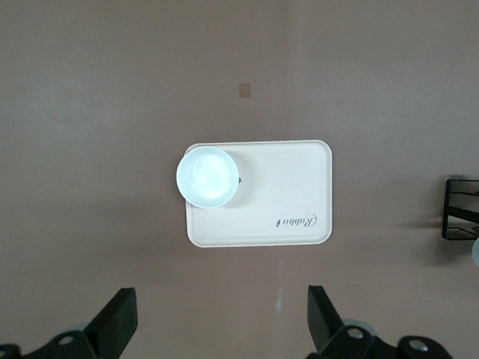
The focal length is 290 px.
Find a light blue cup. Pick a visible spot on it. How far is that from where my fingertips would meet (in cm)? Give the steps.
Where the fingertips would meet: pixel (223, 292), depth ≈ 16.4 cm
Light blue cup: pixel (206, 172), depth ≈ 59.2 cm
Ahead = object depth - fingertip depth = 59.2 - 16.4 = 42.8 cm
Right of the fingertips ≈ -6.1 cm
Down from the fingertips ≈ -8.3 cm
Straight-line distance = √(ahead² + right² + down²) = √(42.8² + (-6.1)² + (-8.3)²) = 44.0 cm
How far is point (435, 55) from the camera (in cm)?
58.3
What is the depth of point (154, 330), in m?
0.648
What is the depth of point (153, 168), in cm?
60.9
